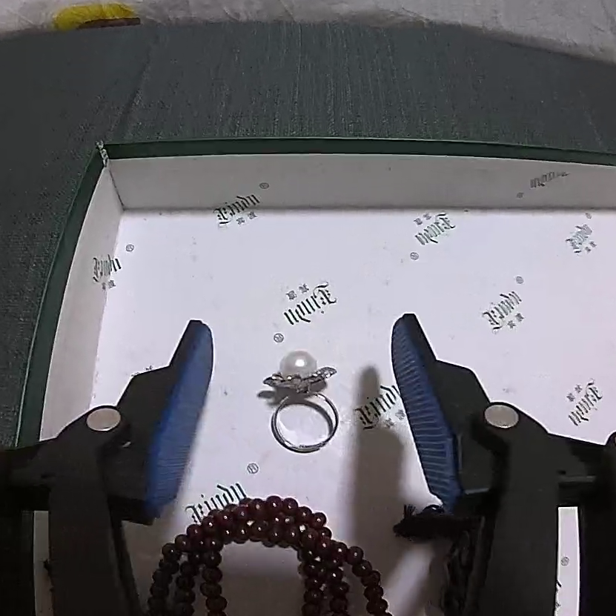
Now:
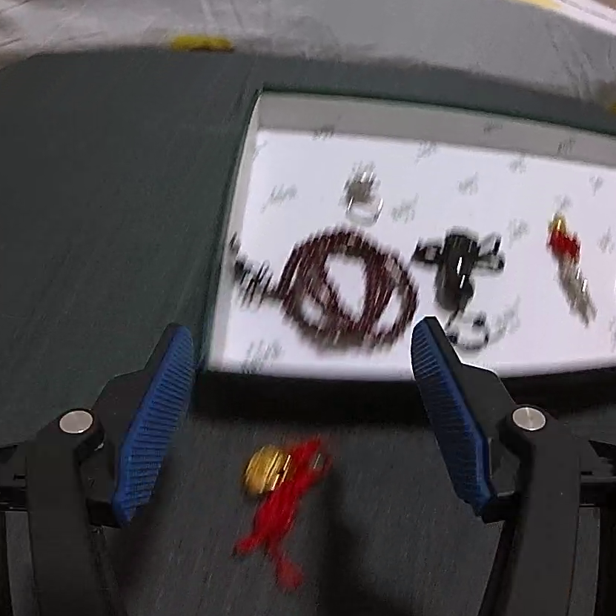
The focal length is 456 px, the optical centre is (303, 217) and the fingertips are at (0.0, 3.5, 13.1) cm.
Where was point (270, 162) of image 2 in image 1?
[136, 289]
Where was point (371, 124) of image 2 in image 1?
[328, 189]
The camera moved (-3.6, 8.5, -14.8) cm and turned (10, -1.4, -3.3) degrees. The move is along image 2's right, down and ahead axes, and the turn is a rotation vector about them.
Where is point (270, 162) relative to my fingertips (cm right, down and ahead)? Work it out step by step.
In image 1: (136, 289)
Lens distortion: small
Corrected for the turn = (136, 289) rotated by (-10, 1.4, 3.3) degrees = (135, 363)
Parallax in y = 363 - 162 = 201 px
Pixels from centre = 363 - 217 = 146 px
Depth = (focal length * move down - pixels from centre * move ahead) / parallax = (456 * 8.5 - 146 * (-14.8)) / 201 = (3876 - (-2160.8)) / 201 = 6036.8 / 201 = 30.0 cm
Right of the camera = (x - centre x) * depth / focal length = (270 - 303) * 30.0 / 456 = -2.2 cm
Down from the camera = (y - centre y) * depth / focal length = (162 - 217) * 30.0 / 456 = -3.6 cm
From the fingertips = (right, down, depth) - fingertips = (-2.2, -3.6, 30.0) - (0.0, 3.5, 13.1) = (-2.2, -7.1, 16.9) cm
Between the fingers? no
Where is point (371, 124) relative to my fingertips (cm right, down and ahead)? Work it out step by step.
In image 1: (328, 189)
Lens distortion: small
Corrected for the turn = (328, 189) rotated by (-10, 1.4, 3.3) degrees = (339, 271)
Parallax in y = 271 - 124 = 147 px
Pixels from centre = 271 - 217 = 54 px
Depth = (focal length * move down - pixels from centre * move ahead) / parallax = (456 * 8.5 - 54 * (-14.8)) / 147 = (3876 - (-799.2)) / 147 = 4675.2 / 147 = 31.8 cm
Right of the camera ~ 4.9 cm
Down from the camera ~ -6.6 cm
From the fingertips = (right, down, depth) - fingertips = (4.9, -6.6, 31.8) - (0.0, 3.5, 13.1) = (4.9, -10.1, 18.7) cm
Between the fingers? no
